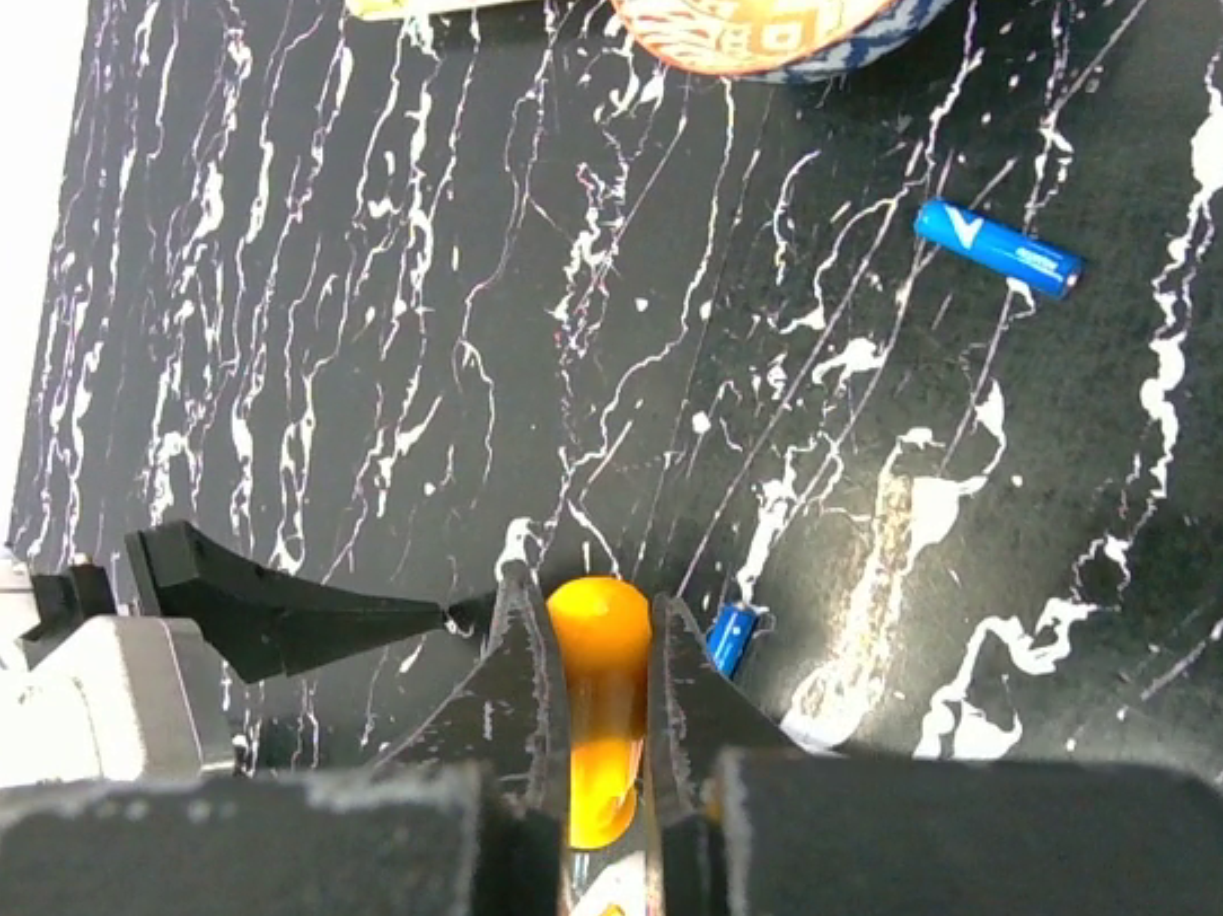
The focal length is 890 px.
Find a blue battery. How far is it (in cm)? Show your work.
Pixel: (964, 231)
Endpoints: (918, 214), (1074, 280)
Apparent size = √((1074 - 918)² + (280 - 214)²) = 169 px
Physical size ≈ 4.3 cm
Depth = focal length · physical size / apparent size = 890 · 4.3 / 169 = 22.6 cm
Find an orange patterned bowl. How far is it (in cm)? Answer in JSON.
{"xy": [711, 10], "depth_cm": 25.6}
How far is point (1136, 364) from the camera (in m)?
0.208
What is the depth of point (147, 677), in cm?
18.3
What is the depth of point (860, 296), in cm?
25.2
